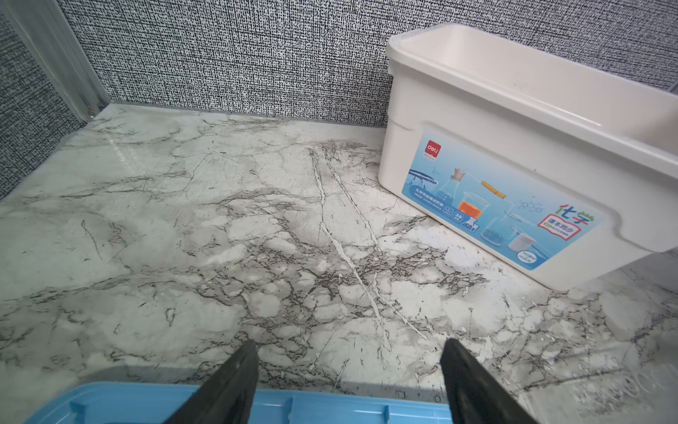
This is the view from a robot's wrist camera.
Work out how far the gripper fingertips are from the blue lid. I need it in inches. 8.0in
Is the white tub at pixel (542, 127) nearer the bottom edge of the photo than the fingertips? no
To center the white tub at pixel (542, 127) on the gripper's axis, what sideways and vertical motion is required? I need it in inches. 6.5in right / 2.4in up
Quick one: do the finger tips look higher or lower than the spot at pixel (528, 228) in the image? lower
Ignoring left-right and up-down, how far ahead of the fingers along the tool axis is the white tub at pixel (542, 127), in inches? 5.7in
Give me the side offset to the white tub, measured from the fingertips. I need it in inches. 6.5in right
